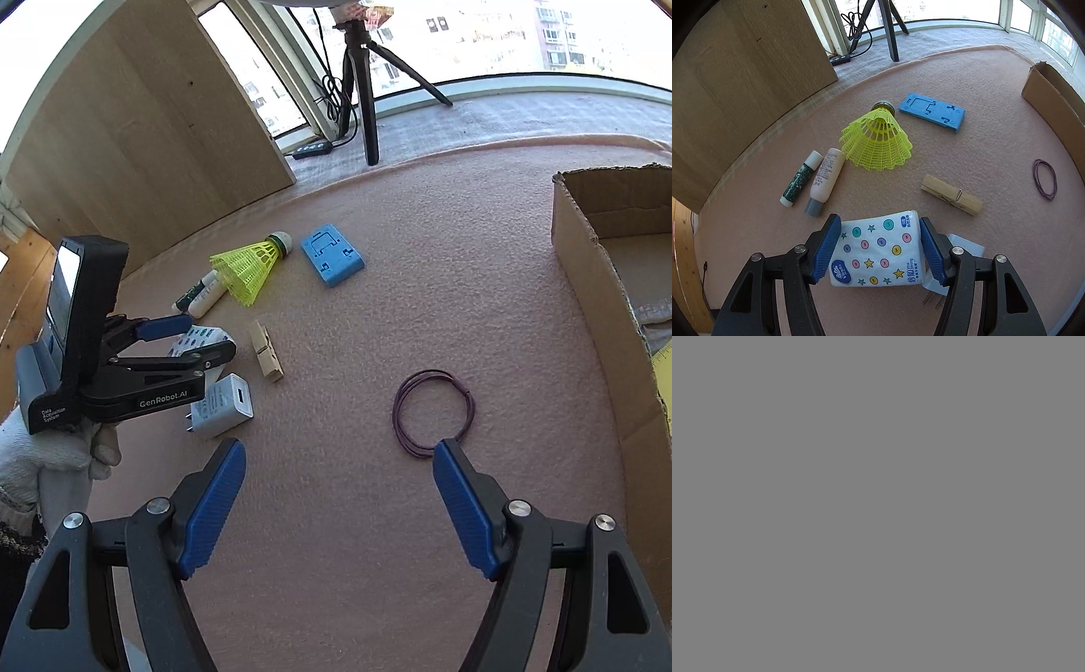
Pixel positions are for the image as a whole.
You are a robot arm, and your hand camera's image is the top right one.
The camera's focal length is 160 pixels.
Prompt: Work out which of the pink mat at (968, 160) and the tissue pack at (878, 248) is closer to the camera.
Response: The tissue pack is the nearer one.

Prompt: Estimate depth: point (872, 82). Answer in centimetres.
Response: 21.9 centimetres or so.

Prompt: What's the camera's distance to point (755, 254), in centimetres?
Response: 6.1 centimetres from the camera.

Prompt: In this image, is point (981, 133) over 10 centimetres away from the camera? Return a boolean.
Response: true

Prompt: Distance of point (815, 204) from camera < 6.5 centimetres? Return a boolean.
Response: false

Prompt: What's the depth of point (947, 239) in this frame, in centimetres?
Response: Its depth is about 8.6 centimetres.

